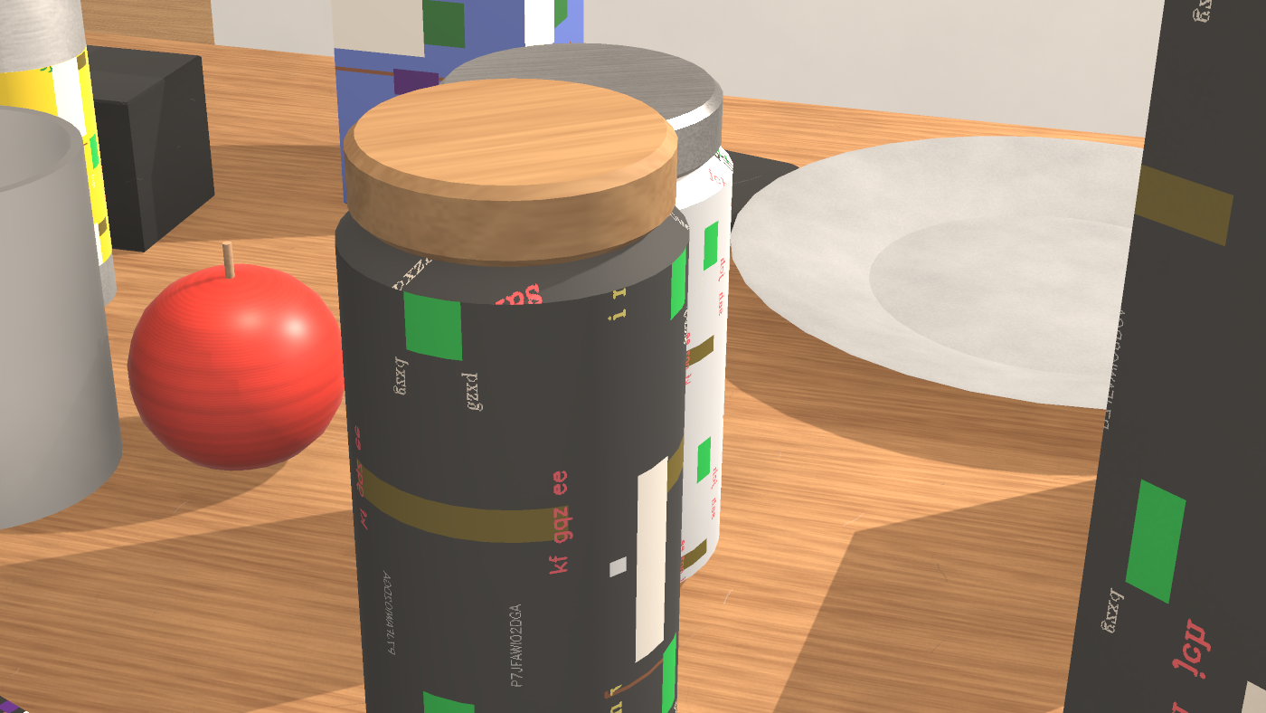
[request] 20 inches: is the jar at (515, 398) farther than that from the camera?
[reply] No.
[request] Distance of the surface at (89, 163) from the lens?
[reply] 23.7 inches.
[request] The surface at (1238, 113) vs the plate at (955, 260), which is nearer the lens?
[reply] The surface at (1238, 113).
[request] I'm trying to tell which is farther from the camera, the surface at (675, 61) or the surface at (536, 708).
[reply] The surface at (675, 61).
[request] Report the depth value at the surface at (543, 16).
[reply] 26.5 inches.
[request] Judge whether the surface at (250, 299) lies more than 50 inches away from the camera.
[reply] No.
[request] Find the depth of the surface at (689, 611).
[reply] 18.5 inches.
